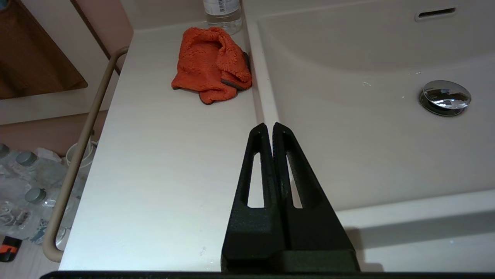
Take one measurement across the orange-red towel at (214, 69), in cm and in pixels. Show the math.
Physical span ≈ 10.3 cm
Endpoints: (206, 104), (224, 30)
Span in the image = √((224 - 206)² + (104 - 30)²) = 76 px
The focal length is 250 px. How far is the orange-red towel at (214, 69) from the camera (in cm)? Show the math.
Distance from the camera = focal length × physical span / span in the image = 250 × 10.3 / 76 = 33.9 cm
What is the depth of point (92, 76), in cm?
60.8
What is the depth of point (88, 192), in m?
0.290
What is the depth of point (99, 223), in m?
0.265
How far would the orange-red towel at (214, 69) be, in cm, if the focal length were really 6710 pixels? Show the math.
Distance from the camera = focal length × physical span / span in the image = 6710 × 10.3 / 76 = 909.4 cm
